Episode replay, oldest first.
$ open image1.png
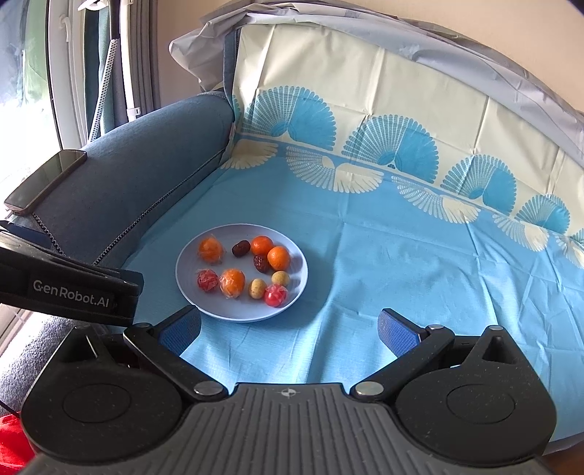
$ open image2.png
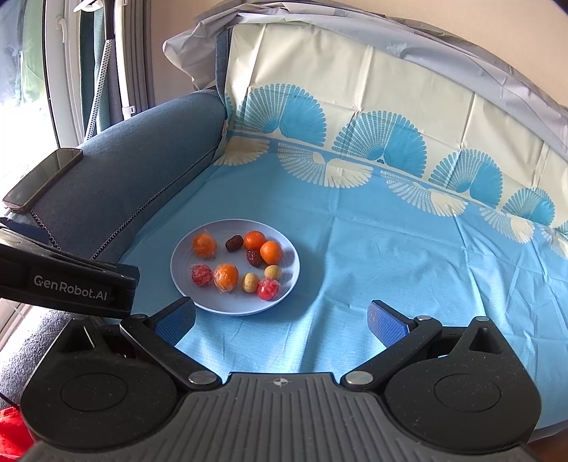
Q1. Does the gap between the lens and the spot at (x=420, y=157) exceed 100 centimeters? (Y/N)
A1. N

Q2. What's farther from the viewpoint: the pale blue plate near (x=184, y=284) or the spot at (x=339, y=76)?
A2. the spot at (x=339, y=76)

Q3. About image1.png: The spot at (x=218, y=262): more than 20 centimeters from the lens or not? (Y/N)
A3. Y

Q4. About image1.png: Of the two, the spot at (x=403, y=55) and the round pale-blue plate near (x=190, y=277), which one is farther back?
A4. the spot at (x=403, y=55)

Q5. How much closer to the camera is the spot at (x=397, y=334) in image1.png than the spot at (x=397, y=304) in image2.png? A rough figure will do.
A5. 27 centimeters

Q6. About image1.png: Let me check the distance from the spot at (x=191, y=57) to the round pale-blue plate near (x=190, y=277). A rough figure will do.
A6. around 67 centimeters

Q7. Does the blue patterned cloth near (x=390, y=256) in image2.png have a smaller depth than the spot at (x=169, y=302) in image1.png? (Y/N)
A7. N

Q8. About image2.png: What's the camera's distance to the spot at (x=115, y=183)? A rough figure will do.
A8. around 37 centimeters

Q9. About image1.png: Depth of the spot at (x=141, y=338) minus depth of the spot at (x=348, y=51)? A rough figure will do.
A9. around -48 centimeters

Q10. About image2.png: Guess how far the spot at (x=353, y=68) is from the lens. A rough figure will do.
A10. around 58 centimeters

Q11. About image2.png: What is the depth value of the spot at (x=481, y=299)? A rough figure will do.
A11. around 39 centimeters

